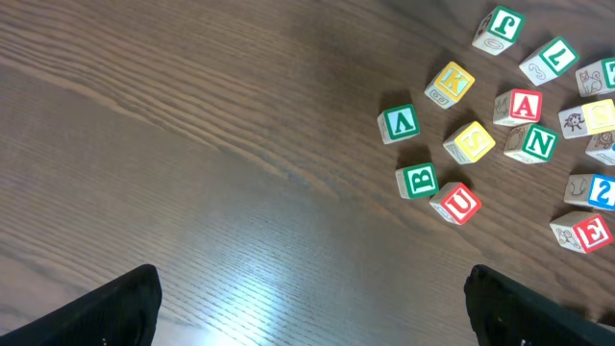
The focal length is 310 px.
### If this photo were mirrored left-to-right, would the red-bordered cube at (455, 202) appear on the right or left of the wooden block at (550, 61)?
Right.

### In the picture, if the wooden block at (550, 61) slid a little to the left, would the sideways gap between the wooden block at (550, 61) and the red-bordered cube at (455, 202) widen?
No.

